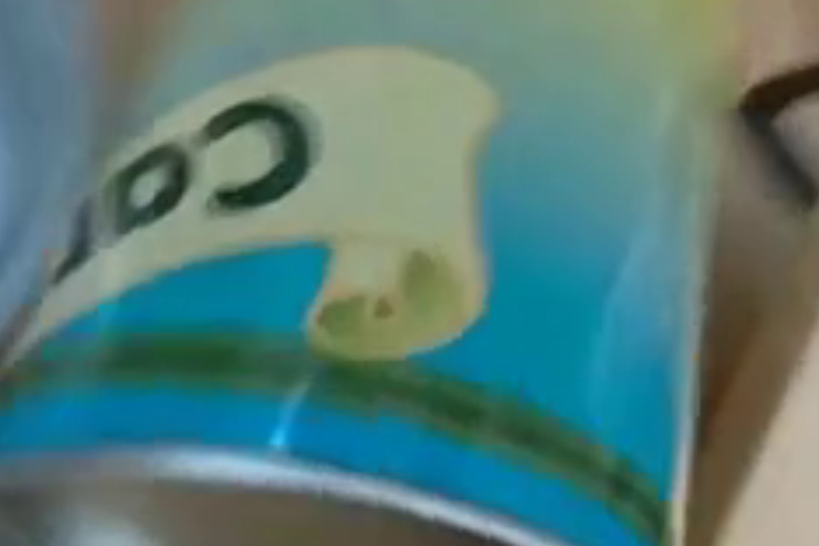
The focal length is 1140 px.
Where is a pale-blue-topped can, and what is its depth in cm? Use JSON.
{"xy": [323, 470], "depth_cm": 8.1}
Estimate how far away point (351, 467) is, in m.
0.081
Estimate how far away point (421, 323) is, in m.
0.088
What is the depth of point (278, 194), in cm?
9.1
